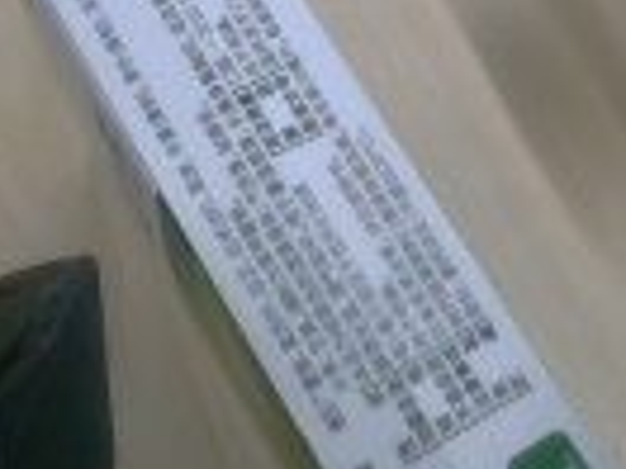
Any idea how far the surface at 320,414 is from the surface at 16,220? I need it in m. Return JSON.
Answer:
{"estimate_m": 0.123}
Estimate how far the surface at 505,187 lies from the surface at 538,40 in the physical scene. I need it in m. Return JSON.
Answer:
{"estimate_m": 0.037}
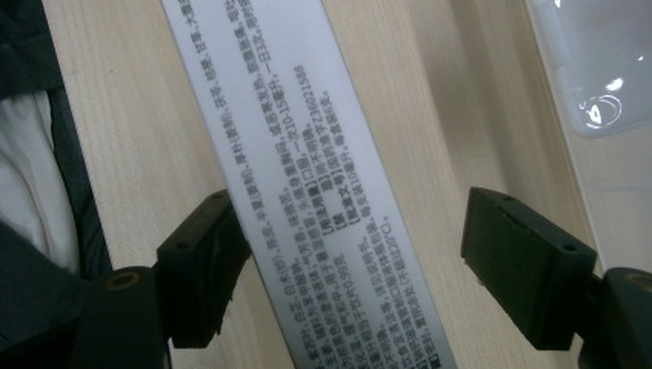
Any idea how far the surface at 93,279 is from the surface at 265,314? I need it in m. Return JSON.
Answer:
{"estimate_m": 0.173}
Estimate how far the surface at 460,232 lies from the surface at 60,334 in the physical scene. I need it in m. Return JSON.
Answer:
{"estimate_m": 0.148}
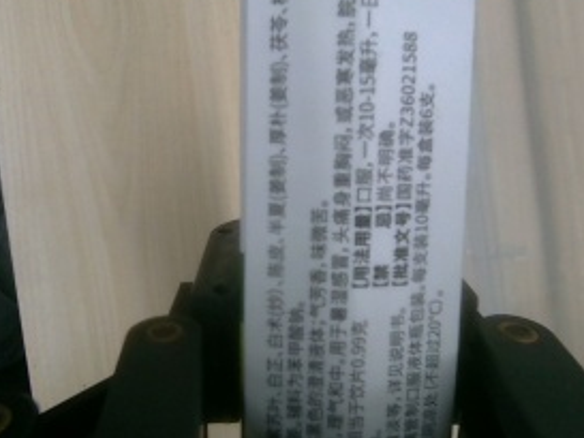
Any idea how far the surface at 347,308 is from the surface at 35,424? I need it in m. Return JSON.
Answer:
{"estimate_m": 0.045}
Estimate how far the surface at 501,184 lies from the surface at 103,176 in the physical scene. I need it in m. Return JSON.
Answer:
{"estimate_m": 0.232}
